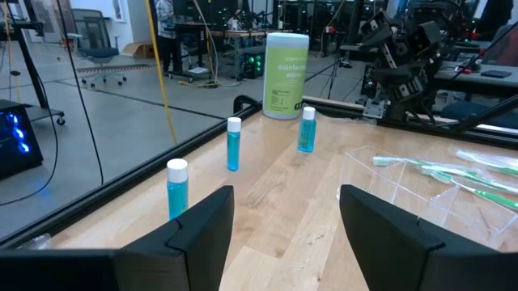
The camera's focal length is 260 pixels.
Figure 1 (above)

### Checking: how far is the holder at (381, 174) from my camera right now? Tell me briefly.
I'd say 48.6 centimeters.

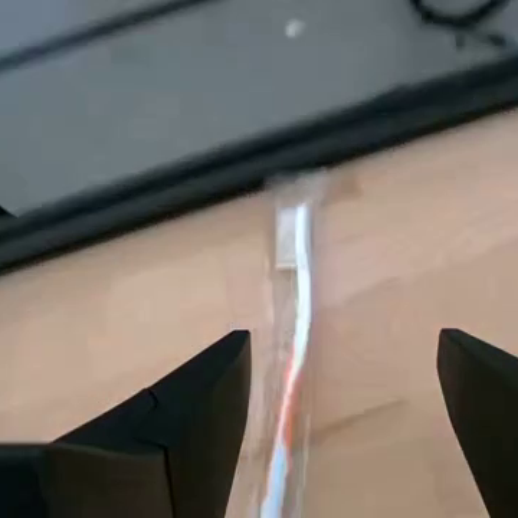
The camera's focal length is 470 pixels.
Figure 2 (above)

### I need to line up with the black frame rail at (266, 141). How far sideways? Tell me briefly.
For the black frame rail at (266, 141): 2.8 centimeters left.

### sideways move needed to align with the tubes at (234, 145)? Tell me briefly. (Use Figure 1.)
5.8 centimeters left, more or less.

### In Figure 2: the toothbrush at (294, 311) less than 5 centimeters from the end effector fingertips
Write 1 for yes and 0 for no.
0

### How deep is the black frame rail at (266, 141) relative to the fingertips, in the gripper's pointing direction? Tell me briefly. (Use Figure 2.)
Approx. 15.6 centimeters.

